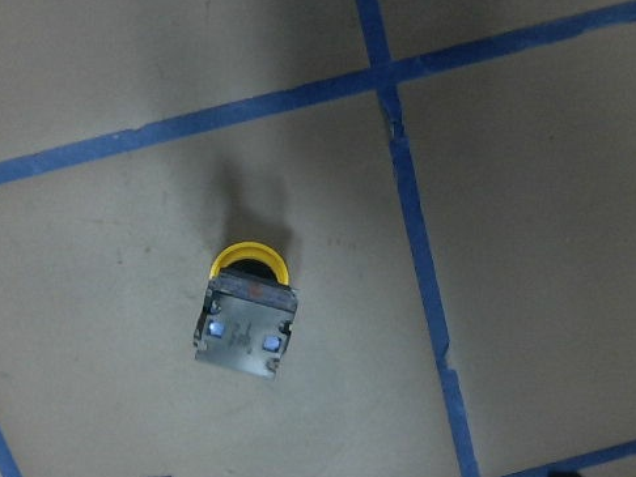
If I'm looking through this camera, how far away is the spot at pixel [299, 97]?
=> 25.0 cm
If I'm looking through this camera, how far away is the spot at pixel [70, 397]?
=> 26.9 cm
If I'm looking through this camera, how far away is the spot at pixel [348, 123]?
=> 25.0 cm
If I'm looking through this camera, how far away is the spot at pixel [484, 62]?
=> 25.3 cm
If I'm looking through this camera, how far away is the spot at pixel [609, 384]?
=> 28.3 cm
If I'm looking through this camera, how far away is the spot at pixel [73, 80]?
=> 24.3 cm
